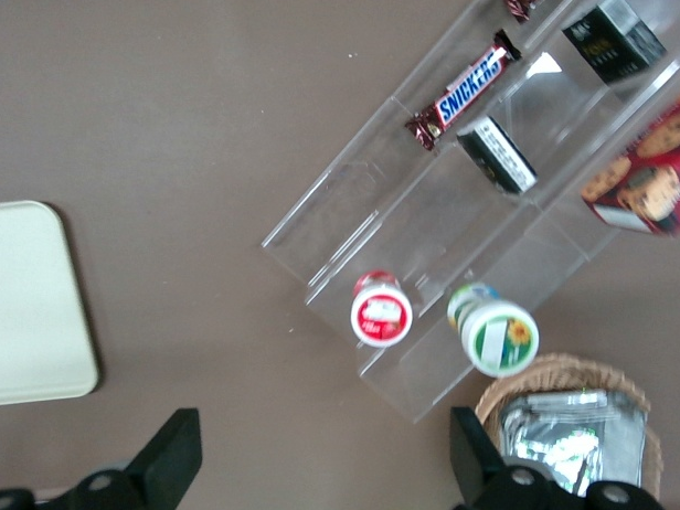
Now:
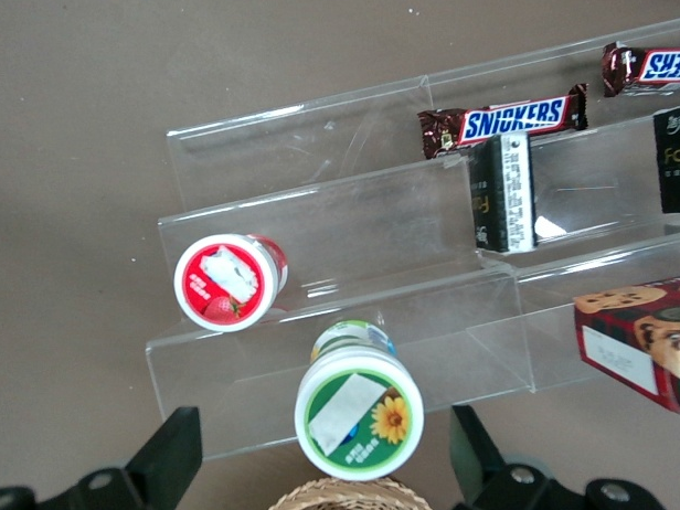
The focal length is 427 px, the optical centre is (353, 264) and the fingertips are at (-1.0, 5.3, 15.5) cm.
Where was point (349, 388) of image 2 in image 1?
[489, 333]
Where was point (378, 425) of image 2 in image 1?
[514, 339]
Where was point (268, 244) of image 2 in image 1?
[380, 275]
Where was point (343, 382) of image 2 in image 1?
[484, 332]
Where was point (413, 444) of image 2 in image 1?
[536, 335]
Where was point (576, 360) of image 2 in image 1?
[603, 226]
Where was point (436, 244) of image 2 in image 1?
[473, 204]
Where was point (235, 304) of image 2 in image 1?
[394, 324]
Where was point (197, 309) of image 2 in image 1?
[377, 339]
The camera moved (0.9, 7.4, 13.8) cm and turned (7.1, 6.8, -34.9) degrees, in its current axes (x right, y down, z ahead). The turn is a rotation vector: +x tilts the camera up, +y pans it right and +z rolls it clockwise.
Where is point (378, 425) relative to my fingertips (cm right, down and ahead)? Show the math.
In image 1: (514, 339)
Lens distortion: small
Corrected for the turn = (514, 339) rotated by (-7.1, -6.8, 34.9) degrees = (379, 455)
Disparity in y = 455 - 425 = 30 px
Pixels from centre = 455 - 264 = 191 px
Depth = (focal length * move down - pixels from centre * move ahead) / disparity = (427 * 7.4 - 191 * 13.8) / 30 = (3159.8 - 2635.8) / 30 = 524 / 30 = 17.5 cm
Right of the camera = (x - centre x) * depth / focal length = (378 - 353) * 17.5 / 427 = 1.0 cm
Down from the camera = (y - centre y) * depth / focal length = (425 - 264) * 17.5 / 427 = 6.6 cm
From the fingertips = (right, down, depth) - fingertips = (1.0, 6.6, 17.5) - (-1.0, 5.3, 15.5) = (2.0, 1.3, 2.0) cm
Is that point where the fingertips would close? no
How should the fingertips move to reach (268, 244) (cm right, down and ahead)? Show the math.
In image 1: (380, 275)
Lens distortion: small
Corrected for the turn = (380, 275) rotated by (-7.1, -6.8, 34.9) degrees = (305, 324)
Disparity in y = 324 - 244 = 80 px
Pixels from centre = 324 - 264 = 60 px
Depth = (focal length * move down - pixels from centre * move ahead) / disparity = (427 * 7.4 - 60 * 13.8) / 80 = (3159.8 - 828) / 80 = 2331.8 / 80 = 29.1 cm
Right of the camera = (x - centre x) * depth / focal length = (268 - 353) * 29.1 / 427 = -5.8 cm
Down from the camera = (y - centre y) * depth / focal length = (244 - 264) * 29.1 / 427 = -1.4 cm
From the fingertips = (right, down, depth) - fingertips = (-5.8, -1.4, 29.1) - (-1.0, 5.3, 15.5) = (-4.8, -6.7, 13.6) cm
Is that point where the fingertips would close? no
